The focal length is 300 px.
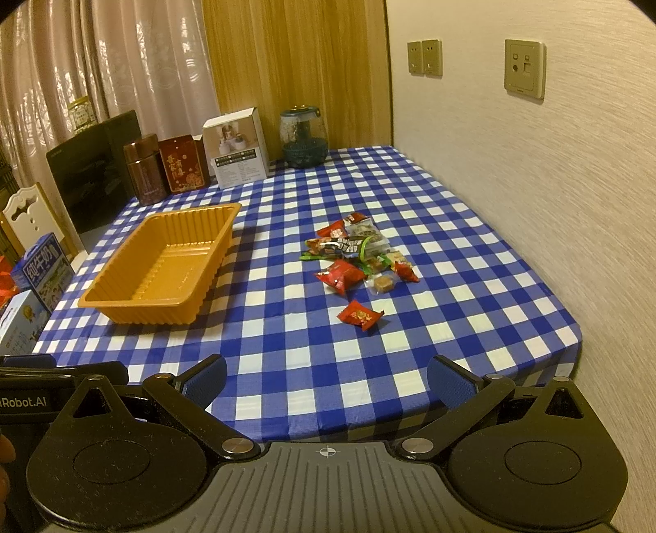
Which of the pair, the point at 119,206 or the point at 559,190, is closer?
the point at 559,190

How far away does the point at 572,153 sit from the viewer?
264 millimetres

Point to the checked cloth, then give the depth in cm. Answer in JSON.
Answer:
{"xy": [369, 369], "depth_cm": 31.3}

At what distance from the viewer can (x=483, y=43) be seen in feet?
1.119

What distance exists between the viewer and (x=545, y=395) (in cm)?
6.6

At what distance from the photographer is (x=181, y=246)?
0.564m

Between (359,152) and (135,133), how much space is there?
2.943 feet

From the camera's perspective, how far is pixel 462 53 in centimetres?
40.7

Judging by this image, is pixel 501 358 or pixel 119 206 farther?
pixel 119 206

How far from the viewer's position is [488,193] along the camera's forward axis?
484 mm

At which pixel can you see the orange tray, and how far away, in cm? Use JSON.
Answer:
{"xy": [123, 303], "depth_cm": 34.3}

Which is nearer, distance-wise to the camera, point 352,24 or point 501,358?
point 501,358

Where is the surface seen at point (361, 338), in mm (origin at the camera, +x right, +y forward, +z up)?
(39, 347, -63)

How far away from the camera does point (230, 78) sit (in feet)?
2.261

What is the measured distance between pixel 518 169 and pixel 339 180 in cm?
42.8

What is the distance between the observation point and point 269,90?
0.737 metres

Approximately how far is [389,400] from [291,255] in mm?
288

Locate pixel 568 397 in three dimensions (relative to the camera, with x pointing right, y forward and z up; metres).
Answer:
(0.069, 0.063, -0.033)

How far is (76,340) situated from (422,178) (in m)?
0.784
